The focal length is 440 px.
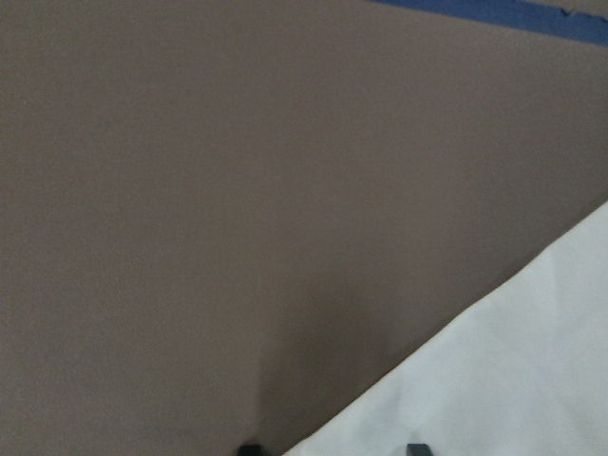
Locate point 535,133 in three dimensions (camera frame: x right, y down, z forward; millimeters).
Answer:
(80, -34, 153)

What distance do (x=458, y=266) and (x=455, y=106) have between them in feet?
0.18

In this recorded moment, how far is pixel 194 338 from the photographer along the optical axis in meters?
0.14

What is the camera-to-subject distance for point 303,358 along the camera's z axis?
0.488 ft

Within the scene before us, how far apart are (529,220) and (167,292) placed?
0.413ft

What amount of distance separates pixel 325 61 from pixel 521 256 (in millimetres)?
95

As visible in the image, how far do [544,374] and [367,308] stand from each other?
6.7 centimetres

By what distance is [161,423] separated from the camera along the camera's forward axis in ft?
0.48

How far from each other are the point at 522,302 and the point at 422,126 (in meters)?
0.07

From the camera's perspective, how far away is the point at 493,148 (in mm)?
152

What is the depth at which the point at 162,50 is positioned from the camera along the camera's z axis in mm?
141

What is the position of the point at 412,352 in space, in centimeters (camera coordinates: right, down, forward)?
(3.7, 4.2, 15.2)

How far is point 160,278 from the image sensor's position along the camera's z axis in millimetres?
144

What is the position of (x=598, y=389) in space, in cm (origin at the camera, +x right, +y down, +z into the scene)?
(10.4, 5.6, 15.5)

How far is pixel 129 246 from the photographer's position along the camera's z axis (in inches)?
5.61

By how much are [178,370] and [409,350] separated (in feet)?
0.26

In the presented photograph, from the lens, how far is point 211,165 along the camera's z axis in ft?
0.47

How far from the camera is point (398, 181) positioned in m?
0.15
